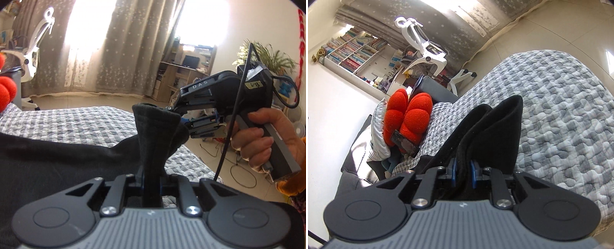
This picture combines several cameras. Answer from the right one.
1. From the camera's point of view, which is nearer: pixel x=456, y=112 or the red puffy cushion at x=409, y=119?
pixel x=456, y=112
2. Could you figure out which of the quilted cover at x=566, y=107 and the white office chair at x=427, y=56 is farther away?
the white office chair
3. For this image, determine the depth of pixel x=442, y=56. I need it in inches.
~53.3 inches
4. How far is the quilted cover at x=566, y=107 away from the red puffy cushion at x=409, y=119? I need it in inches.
~26.6 inches
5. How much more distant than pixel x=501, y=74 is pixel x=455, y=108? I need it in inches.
~5.9 inches
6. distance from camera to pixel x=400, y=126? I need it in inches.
~29.6 inches
